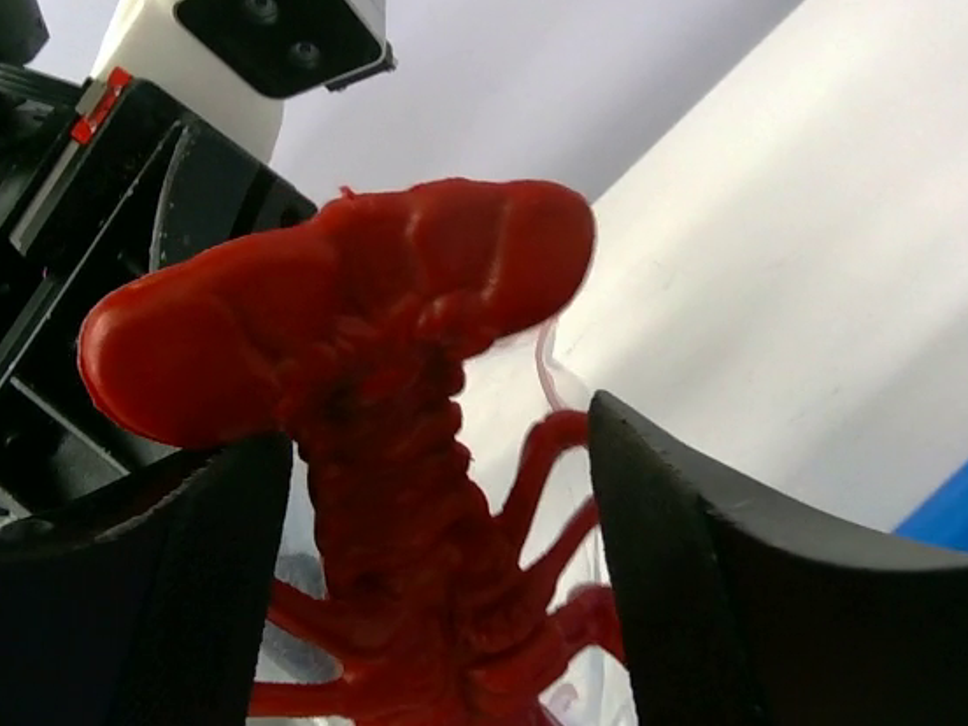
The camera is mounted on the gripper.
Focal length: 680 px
<question>The red toy lobster @ [383, 367] closer than 6 centimeters to the fingertips?
Options: No | Yes</question>
<answer>Yes</answer>
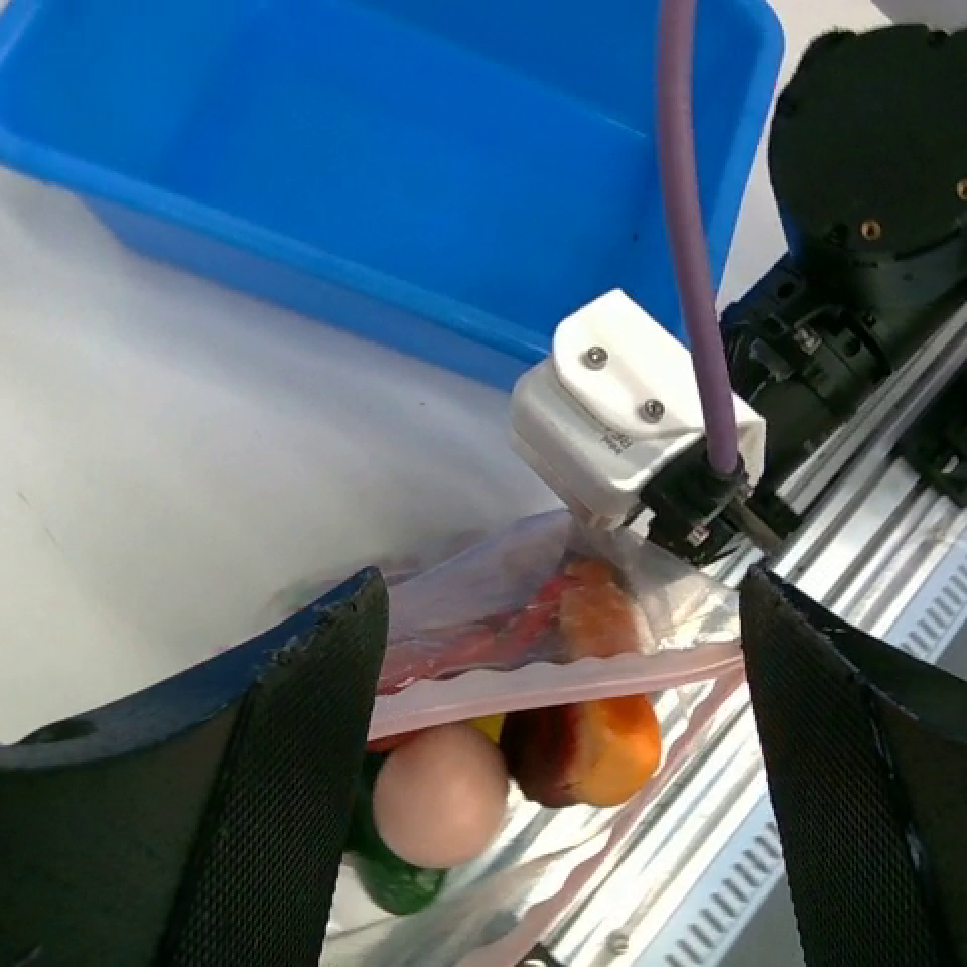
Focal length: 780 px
<question>The pale egg @ [440, 792] closer than 10 centimeters to the fingertips?
Options: No | Yes</question>
<answer>No</answer>
